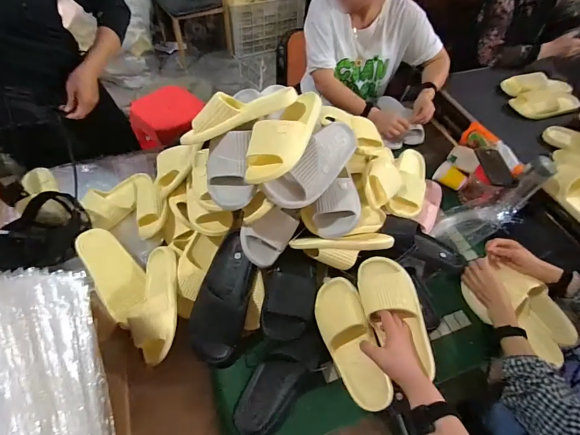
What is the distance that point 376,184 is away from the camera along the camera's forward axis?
2.792 feet

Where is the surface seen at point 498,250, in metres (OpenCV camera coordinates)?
(0.588, 0.094, 0.906)

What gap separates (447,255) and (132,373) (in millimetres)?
839

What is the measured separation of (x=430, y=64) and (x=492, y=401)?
4.076 feet

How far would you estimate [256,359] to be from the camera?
68.8cm

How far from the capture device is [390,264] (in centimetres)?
69.5

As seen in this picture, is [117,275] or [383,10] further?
[383,10]

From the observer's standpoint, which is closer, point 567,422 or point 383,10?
point 567,422

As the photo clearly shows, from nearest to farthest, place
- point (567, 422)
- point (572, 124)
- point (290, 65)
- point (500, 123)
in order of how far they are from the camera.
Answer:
point (567, 422)
point (572, 124)
point (500, 123)
point (290, 65)

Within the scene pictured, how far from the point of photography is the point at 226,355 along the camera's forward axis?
2.273 feet

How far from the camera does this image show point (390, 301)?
2.152ft

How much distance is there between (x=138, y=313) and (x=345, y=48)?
3.763ft

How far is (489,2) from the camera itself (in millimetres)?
1508

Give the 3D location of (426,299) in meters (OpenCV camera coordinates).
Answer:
(0.361, 0.217, 0.849)

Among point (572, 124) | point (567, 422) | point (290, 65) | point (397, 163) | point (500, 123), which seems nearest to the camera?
point (567, 422)

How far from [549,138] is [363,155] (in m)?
0.80

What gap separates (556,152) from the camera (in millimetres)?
1138

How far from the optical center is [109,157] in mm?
1055

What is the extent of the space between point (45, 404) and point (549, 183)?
51.31 inches

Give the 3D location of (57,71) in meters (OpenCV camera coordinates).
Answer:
(-0.657, -0.413, 0.907)

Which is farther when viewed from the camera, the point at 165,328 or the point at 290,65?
the point at 290,65

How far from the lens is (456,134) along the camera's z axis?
1.26 metres

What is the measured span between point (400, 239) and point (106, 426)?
2.389ft
